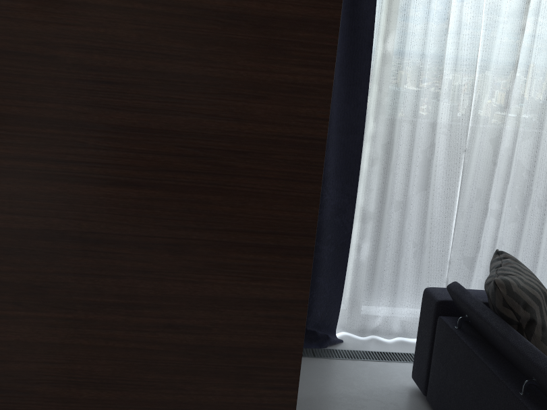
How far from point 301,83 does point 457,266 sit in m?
2.37

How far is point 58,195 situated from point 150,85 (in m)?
0.35

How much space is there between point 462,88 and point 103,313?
245 centimetres

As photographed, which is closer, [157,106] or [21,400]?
[157,106]

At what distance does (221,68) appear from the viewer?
1.41m

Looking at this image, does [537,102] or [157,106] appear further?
[537,102]

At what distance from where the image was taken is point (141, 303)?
1.51m

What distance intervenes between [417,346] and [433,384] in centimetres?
23

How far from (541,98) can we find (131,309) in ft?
8.81

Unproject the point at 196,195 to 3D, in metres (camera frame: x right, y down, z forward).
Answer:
(-0.19, -0.02, 1.47)

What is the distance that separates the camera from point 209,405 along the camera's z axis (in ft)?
5.25

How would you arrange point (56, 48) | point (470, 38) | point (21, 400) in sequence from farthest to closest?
point (470, 38)
point (21, 400)
point (56, 48)

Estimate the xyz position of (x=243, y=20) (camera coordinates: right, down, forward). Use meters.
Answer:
(-0.07, -0.44, 1.39)

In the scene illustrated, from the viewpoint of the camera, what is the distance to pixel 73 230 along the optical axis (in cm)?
145

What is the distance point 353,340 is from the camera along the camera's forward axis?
3.46m

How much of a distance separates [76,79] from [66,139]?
0.48ft

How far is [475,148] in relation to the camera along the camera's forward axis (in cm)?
335

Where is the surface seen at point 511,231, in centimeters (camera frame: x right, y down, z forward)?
(135, 15, 347)

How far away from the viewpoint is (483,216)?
11.1 feet

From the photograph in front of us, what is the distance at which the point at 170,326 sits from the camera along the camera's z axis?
5.05 feet

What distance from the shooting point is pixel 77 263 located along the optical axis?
1473mm

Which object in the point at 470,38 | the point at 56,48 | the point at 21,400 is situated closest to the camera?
the point at 56,48

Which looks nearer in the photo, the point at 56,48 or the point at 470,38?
the point at 56,48
